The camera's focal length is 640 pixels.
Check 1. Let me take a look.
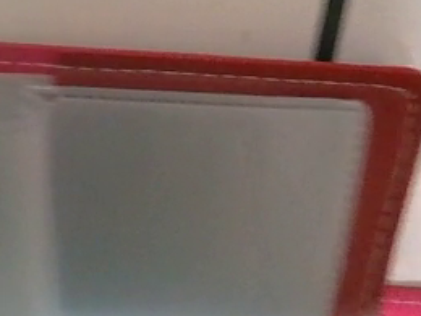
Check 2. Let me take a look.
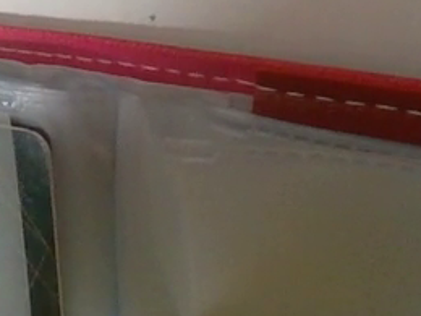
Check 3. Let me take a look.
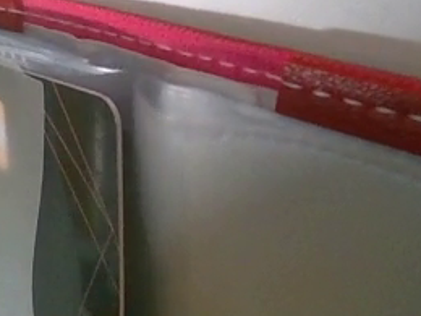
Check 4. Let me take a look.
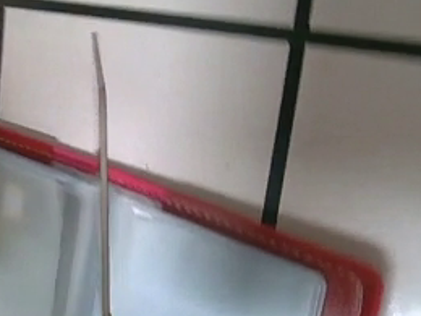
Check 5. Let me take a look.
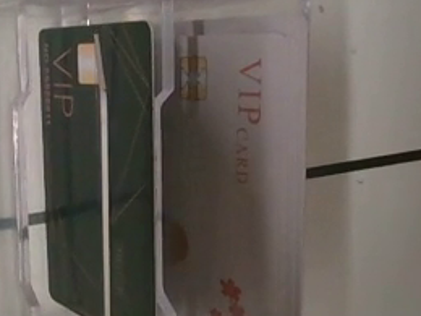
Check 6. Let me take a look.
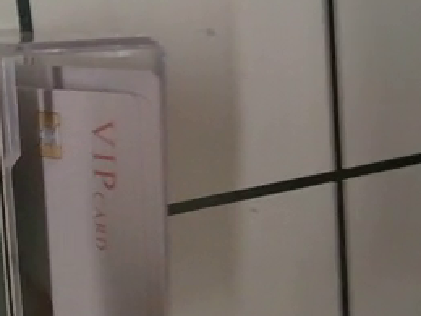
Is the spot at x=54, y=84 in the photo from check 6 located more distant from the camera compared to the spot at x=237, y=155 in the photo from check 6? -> No
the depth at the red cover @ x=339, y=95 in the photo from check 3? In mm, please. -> 64
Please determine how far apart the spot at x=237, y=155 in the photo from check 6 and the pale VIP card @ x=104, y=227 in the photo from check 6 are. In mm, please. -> 80
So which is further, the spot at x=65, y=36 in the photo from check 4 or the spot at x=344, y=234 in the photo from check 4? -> spot at x=65, y=36 in the photo from check 4
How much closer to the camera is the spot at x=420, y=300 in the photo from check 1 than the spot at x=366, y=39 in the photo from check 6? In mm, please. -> 103
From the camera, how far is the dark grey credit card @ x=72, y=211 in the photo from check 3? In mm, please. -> 94
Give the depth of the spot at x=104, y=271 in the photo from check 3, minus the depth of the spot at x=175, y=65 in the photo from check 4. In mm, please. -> -79
